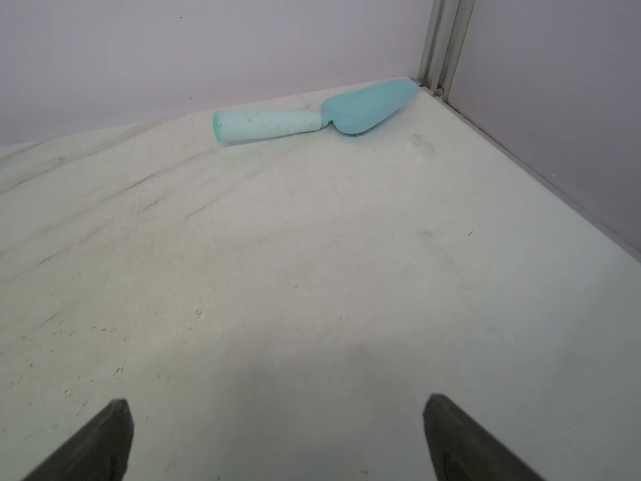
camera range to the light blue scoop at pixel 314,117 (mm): 300
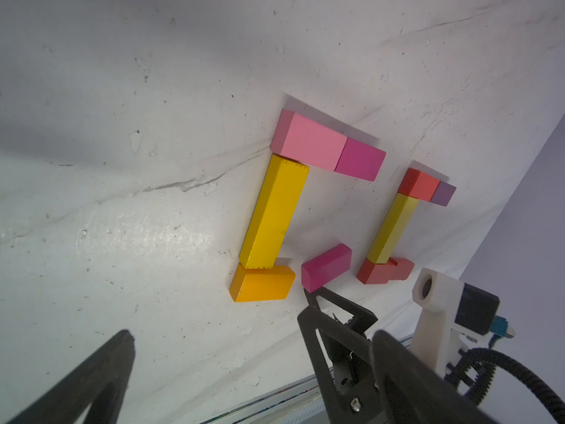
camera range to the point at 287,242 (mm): 235
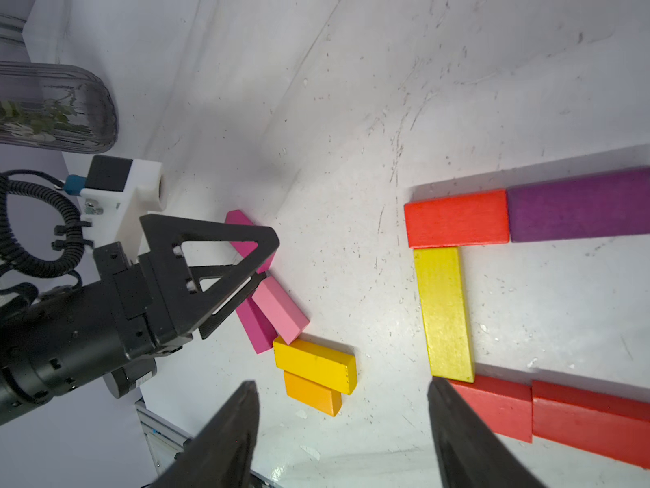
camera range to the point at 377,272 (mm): 219
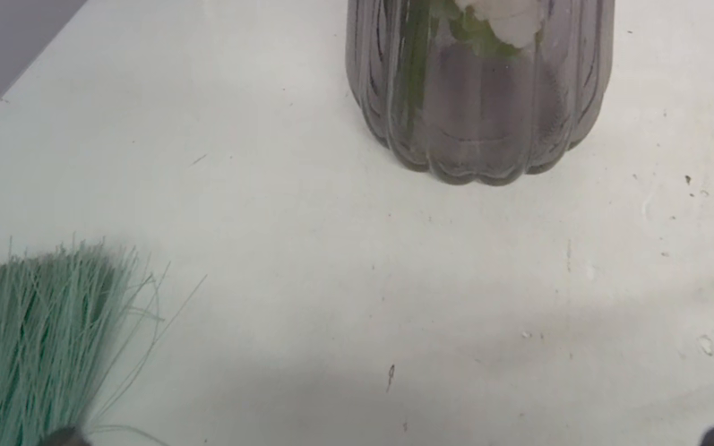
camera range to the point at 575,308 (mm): 199
